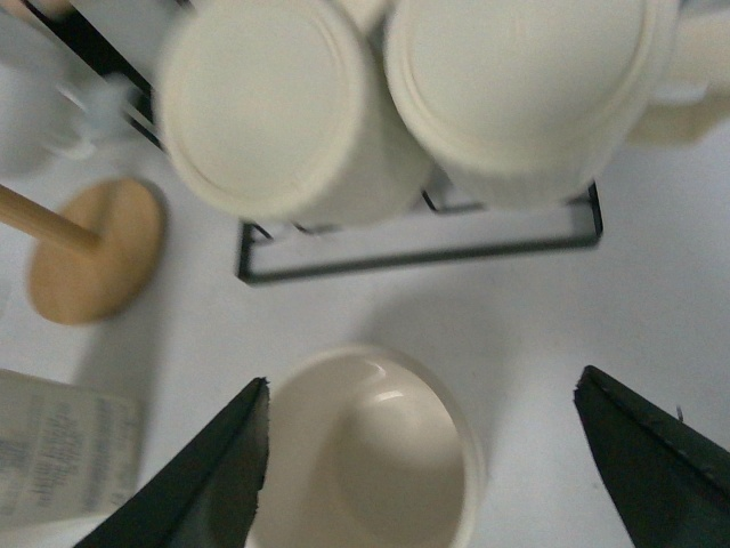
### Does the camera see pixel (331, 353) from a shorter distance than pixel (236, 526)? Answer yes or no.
no

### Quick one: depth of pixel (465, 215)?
I'd estimate 274 mm.

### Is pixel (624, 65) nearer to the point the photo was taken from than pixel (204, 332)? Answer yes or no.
yes

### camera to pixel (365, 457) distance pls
Roughly 241 mm from the viewpoint.

